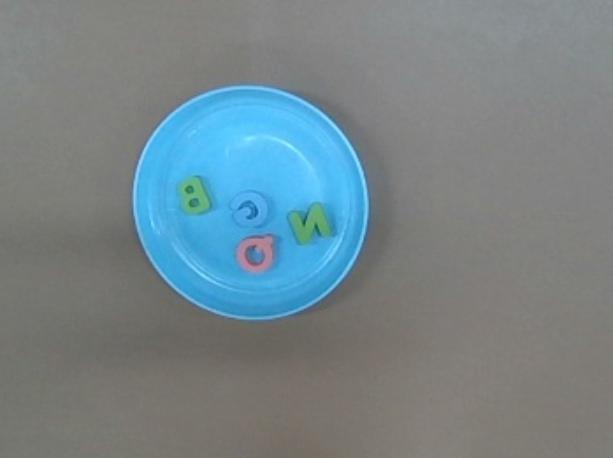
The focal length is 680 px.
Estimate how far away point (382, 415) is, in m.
0.633
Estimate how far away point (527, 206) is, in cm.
58.0
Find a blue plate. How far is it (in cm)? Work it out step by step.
Position in the image: (250, 199)
Edge pixels: (134, 202), (367, 202)
Size in the image = 367 - 134 = 233 px
True size ≈ 19.7 cm
Distance from the camera = focal length · true size / size in the image = 680 · 19.7 / 233 = 57.5 cm
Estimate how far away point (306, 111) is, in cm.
55.3
